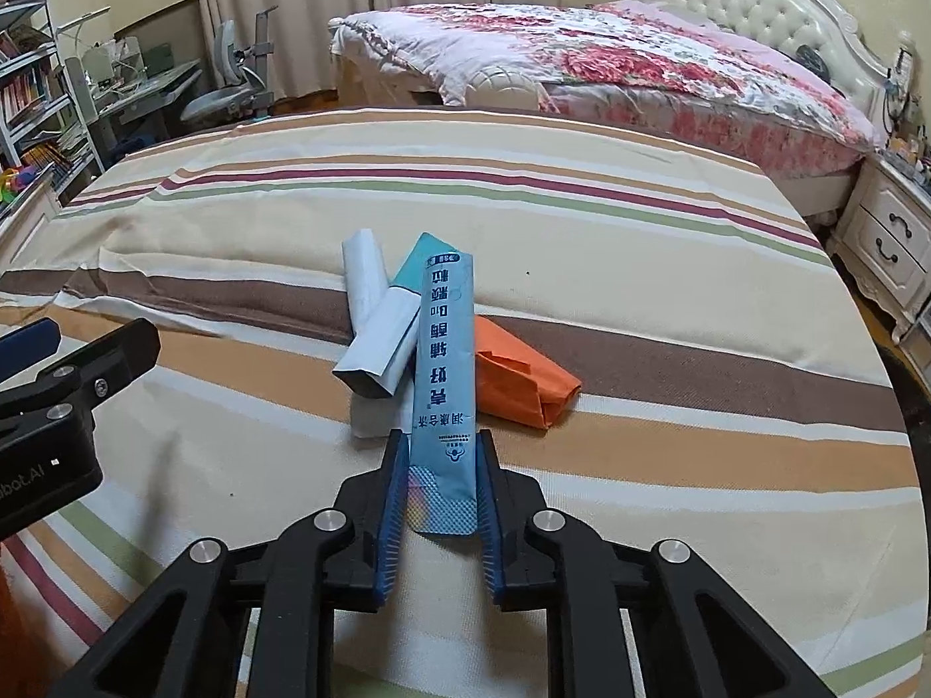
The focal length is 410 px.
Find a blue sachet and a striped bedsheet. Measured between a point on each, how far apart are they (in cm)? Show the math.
Blue sachet: pixel (441, 478), depth ≈ 11.2 cm
Striped bedsheet: pixel (733, 422), depth ≈ 12.5 cm
Difference across the image ≈ 11.1 cm
Depth difference = 12.5 − 11.2 = 1.3 cm
Total distance = √(difference across the image² + depth difference²) = √(11.1² + 1.3²) = 11.2 cm
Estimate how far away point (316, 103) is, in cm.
233.9
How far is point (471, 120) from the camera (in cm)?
31.1
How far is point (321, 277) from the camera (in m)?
0.188
